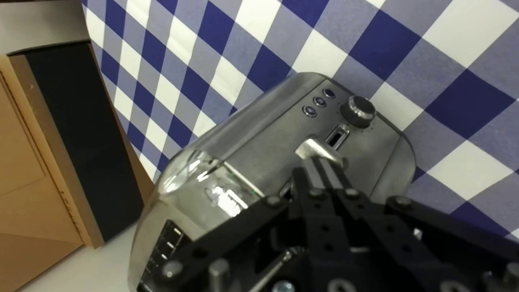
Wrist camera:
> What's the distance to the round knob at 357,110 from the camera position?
232 mm
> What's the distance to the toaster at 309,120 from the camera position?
221 mm
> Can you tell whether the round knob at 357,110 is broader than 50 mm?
No
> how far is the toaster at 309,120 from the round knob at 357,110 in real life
42 mm
